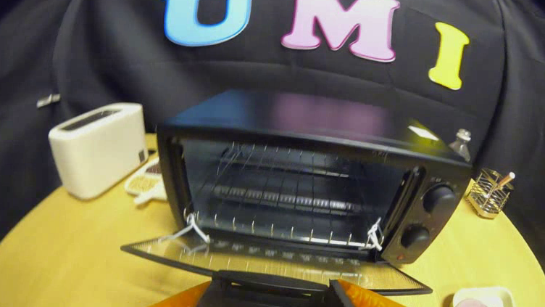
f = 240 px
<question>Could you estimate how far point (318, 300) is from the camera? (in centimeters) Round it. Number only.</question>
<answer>12</answer>
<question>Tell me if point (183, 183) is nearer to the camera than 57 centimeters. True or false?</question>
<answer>True</answer>
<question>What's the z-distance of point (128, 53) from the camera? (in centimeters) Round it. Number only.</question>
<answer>65</answer>
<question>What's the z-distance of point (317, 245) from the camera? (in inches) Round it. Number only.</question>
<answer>10</answer>
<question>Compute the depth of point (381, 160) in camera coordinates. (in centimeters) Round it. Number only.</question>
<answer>19</answer>
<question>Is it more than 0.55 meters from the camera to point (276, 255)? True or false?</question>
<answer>False</answer>
